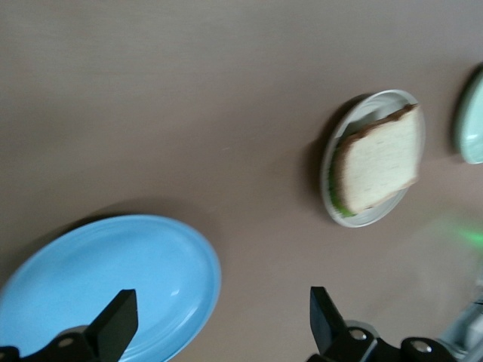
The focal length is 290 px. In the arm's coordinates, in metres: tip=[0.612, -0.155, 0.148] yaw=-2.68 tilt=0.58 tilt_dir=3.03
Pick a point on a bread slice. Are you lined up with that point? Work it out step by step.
Bread slice: pixel (376, 161)
Where the gripper would land: (156, 195)
Gap right in the image ≈ 0.254 m
Gap up in the image ≈ 0.008 m
Image right, in the arm's axes = (cos(yaw), sin(yaw)) = (cos(-2.68), sin(-2.68)) = (-0.895, -0.445)
Image up, in the arm's axes = (-sin(yaw), cos(yaw)) = (0.445, -0.895)
Move = gap right × image right + gap up × image up = 0.254 × (-0.895, -0.445) + 0.008 × (0.445, -0.895) = (-0.224, -0.120) m
New position = tip + move = (0.612, -0.155) + (-0.224, -0.120) = (0.388, -0.275) m
Distance to move = √((-0.224)² + (-0.120)²) = 0.254 m
Lined up (within 0.02 m)? 0.254 ≥ 0.02, so no
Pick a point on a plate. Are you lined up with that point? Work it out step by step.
Plate: pixel (149, 254)
Where the gripper would land: (156, 195)
Gap right in the image ≈ -0.017 m
Gap up in the image ≈ -0.060 m
Image right, in the arm's axes = (cos(yaw), sin(yaw)) = (cos(-2.68), sin(-2.68)) = (-0.895, -0.445)
Image up, in the arm's axes = (-sin(yaw), cos(yaw)) = (0.445, -0.895)
Move = gap right × image right + gap up × image up = -0.017 × (-0.895, -0.445) + (-0.060) × (0.445, -0.895) = (-0.011, 0.061) m
New position = tip + move = (0.612, -0.155) + (-0.011, 0.061) = (0.601, -0.094) m
Distance to move = √((-0.011)² + 0.061²) = 0.062 m
Lined up (within 0.02 m)? 0.062 ≥ 0.02, so no
